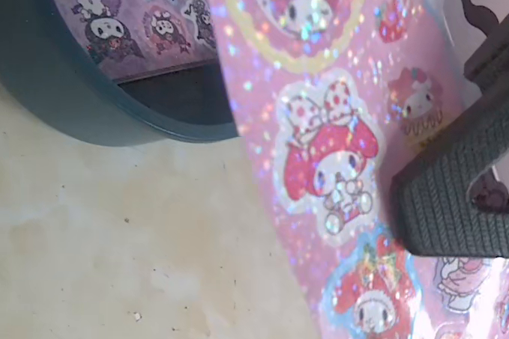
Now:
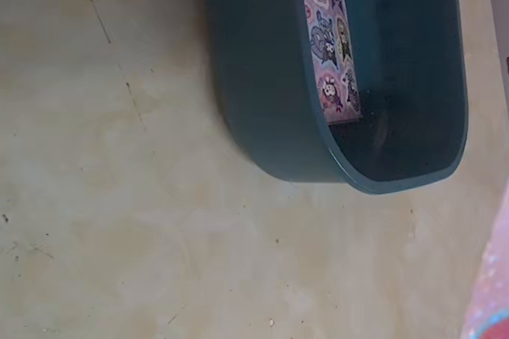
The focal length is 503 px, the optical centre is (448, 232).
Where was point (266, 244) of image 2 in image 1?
[110, 227]
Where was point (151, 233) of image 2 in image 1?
out of view
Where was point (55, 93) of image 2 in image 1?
out of view
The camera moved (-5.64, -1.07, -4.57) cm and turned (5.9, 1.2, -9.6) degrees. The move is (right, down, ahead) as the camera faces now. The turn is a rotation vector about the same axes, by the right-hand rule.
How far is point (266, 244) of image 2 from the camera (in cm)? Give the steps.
In image 1: (110, 227)
Lens distortion: small
With the camera's turn undone = (110, 227) rotated by (-5.9, -1.2, 9.6) degrees = (96, 221)
Disparity in x = 96 - 266 = -170 px
Pixels from centre = 96 - 448 = -352 px
Depth = (focal length * move right - pixels from centre * move ahead) / disparity = (503 * (-5.64) - (-352) * (-4.57)) / (-170) = (-2836.92 - 1608.64) / (-170) = -4445.56 / (-170) = 26.2 cm
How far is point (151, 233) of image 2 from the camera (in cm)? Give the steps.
In image 1: out of view, so can't triangulate
Depth: about 20.4 cm
